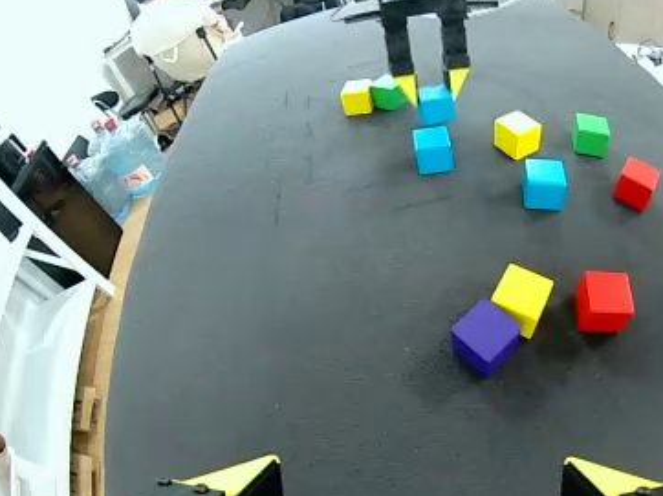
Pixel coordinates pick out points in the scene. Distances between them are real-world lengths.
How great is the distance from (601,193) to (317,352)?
0.870ft

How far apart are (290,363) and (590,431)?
0.663 feet

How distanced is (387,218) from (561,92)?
0.895 feet

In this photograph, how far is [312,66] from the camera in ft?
1.817

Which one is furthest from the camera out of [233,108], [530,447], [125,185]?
[125,185]

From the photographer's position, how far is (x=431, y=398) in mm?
214

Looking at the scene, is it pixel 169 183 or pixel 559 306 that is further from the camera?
pixel 169 183

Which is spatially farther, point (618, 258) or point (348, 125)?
point (348, 125)

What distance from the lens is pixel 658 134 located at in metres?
0.293

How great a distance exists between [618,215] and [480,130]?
6.21 inches

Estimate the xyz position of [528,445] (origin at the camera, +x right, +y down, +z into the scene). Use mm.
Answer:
(109, 111, 176)

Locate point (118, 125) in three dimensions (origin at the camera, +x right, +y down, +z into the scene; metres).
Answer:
(-1.190, -0.711, 1.812)

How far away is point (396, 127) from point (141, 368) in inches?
13.24

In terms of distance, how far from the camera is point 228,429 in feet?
0.800

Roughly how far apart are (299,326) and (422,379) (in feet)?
0.321

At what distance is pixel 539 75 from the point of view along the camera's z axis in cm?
39.7

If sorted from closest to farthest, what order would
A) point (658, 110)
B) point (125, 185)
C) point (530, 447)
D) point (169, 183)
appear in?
point (530, 447), point (658, 110), point (169, 183), point (125, 185)

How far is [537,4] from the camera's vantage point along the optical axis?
0.562 m

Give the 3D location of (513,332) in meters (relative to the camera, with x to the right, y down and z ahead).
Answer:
(0.101, 0.045, 0.194)

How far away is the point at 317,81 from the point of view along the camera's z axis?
1.681 ft

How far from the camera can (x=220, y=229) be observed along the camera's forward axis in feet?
1.220

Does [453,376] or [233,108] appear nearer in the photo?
[453,376]

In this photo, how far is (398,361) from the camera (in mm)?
235
